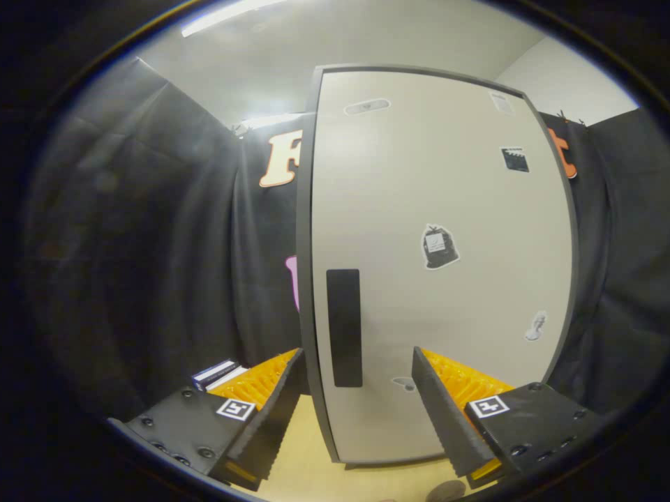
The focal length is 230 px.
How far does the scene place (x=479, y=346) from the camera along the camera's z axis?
20.8cm

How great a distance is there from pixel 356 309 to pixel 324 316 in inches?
1.45

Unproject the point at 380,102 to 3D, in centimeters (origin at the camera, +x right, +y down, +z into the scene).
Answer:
(5.3, -23.5, 24.5)

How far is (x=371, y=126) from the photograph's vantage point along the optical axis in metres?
0.24

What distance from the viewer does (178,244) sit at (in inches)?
31.30

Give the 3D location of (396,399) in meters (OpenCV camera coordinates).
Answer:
(0.069, 0.211, 0.220)

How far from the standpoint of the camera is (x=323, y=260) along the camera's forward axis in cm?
24.2

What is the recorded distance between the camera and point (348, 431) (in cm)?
22.6

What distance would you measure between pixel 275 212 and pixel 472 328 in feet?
2.88

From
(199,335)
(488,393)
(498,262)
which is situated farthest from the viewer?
(199,335)

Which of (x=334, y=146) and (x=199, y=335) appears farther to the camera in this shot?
(x=199, y=335)

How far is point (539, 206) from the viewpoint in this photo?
0.20m

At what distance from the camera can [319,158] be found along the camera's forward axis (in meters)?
0.25

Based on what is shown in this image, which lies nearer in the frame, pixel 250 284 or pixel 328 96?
pixel 328 96

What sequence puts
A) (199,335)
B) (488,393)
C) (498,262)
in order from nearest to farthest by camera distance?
(488,393), (498,262), (199,335)

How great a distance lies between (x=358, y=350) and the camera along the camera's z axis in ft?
0.76

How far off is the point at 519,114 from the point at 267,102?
4.752 feet

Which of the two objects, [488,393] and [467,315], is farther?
[467,315]

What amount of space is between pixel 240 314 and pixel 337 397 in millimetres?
823

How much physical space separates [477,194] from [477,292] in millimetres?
128

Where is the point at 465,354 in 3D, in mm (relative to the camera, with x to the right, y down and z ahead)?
(150, 140, 210)

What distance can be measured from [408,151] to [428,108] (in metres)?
0.10

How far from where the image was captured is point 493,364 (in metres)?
0.20
